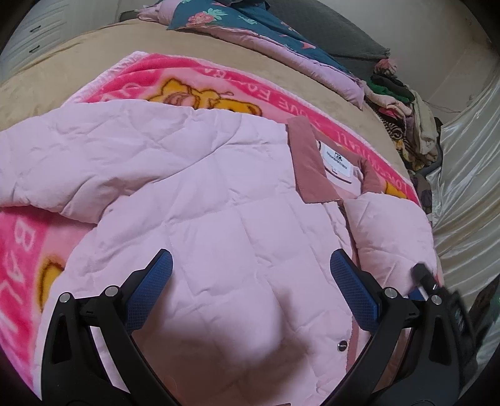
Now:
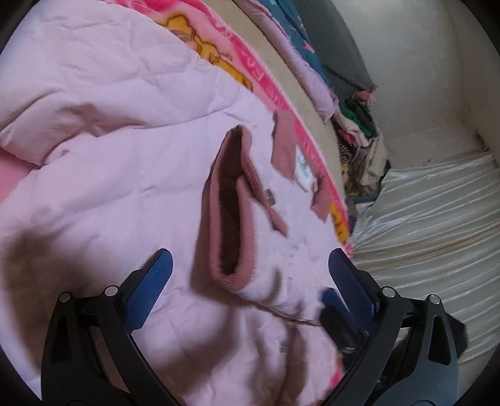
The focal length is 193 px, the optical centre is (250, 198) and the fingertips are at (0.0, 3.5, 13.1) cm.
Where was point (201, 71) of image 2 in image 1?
[198, 119]
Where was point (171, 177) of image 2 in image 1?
[188, 207]
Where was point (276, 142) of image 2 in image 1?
[292, 148]
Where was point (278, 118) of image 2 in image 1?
[289, 125]
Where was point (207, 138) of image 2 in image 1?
[217, 169]
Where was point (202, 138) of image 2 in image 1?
[212, 171]
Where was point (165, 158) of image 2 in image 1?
[182, 195]
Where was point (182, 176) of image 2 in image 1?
[199, 204]
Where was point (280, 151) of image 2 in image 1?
[300, 155]
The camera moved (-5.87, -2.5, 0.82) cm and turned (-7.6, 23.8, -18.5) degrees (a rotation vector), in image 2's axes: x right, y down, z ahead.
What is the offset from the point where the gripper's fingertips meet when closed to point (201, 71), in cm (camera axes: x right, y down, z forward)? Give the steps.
Same point in image 1: (198, 119)
Lens distortion: too large to triangulate
Estimated depth ≈ 16.7 cm
Right of the camera ≈ -5.2 cm
Down from the camera ≈ -13.5 cm
From the fingertips = (right, down, depth) - fingertips = (-5.2, -13.5, 16.7) - (0.0, 3.5, 13.1) = (-5.2, -17.0, 3.6) cm
Would the fingertips close on that exact spot? no
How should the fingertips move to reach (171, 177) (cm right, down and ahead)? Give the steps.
Same point in image 1: (188, 207)
Lens distortion: small
Without the rotation = (188, 207) rotated by (7.6, -23.8, 18.5) degrees = (84, 139)
Shift in x = 84 - 171 = -87 px
Pixels from centre = 84 - 250 = -166 px
Depth = (focal length · move right - pixels from centre · move ahead) / shift = (193 · (-5.87) - (-166) · 0.82) / (-87) = (-1132.91 - (-136.12)) / (-87) = -996.79 / (-87) = 11.5 cm
Right of the camera ≈ -5.0 cm
Down from the camera ≈ -1.3 cm
From the fingertips = (right, down, depth) - fingertips = (-5.0, -1.3, 11.5) - (0.0, 3.5, 13.1) = (-5.0, -4.8, -1.6) cm
Would the fingertips close on that exact spot? no
